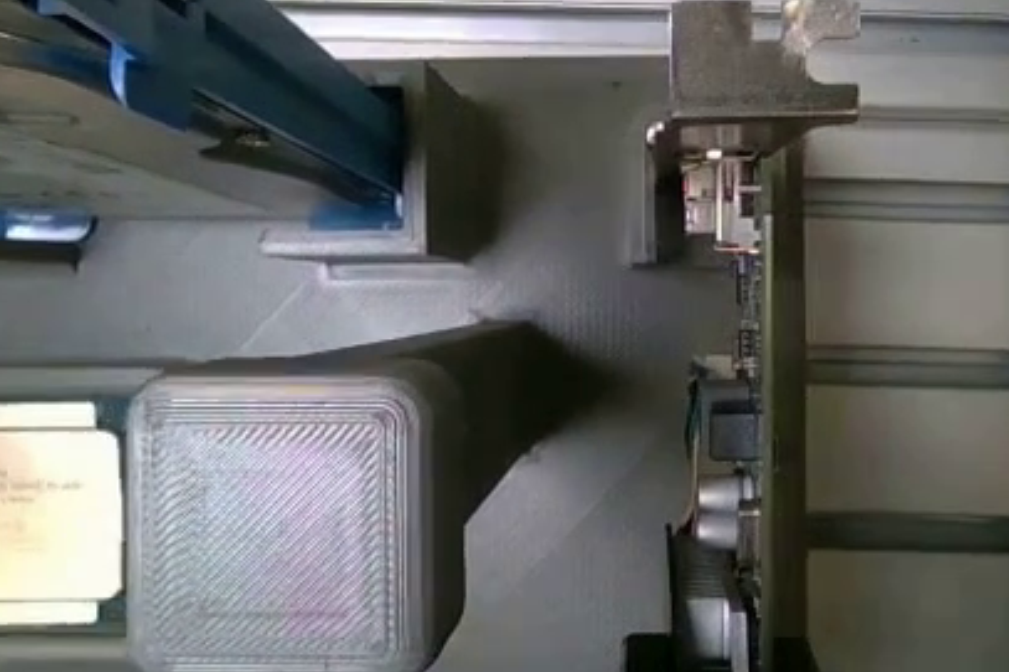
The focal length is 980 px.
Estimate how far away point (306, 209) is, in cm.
20.0
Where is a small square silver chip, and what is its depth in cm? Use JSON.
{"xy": [23, 531], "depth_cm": 21.3}
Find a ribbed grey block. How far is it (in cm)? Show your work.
Location: (283, 517)
Opposite edges: (127, 520), (464, 520)
Apparent size = 464 - 127 = 337 px
Physical size ≈ 3.0 cm
Distance = focal length · physical size / apparent size = 980 · 3.0 / 337 = 8.7 cm
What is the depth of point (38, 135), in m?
0.13
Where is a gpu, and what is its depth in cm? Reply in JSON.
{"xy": [772, 405], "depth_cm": 14.1}
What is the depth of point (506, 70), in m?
0.23
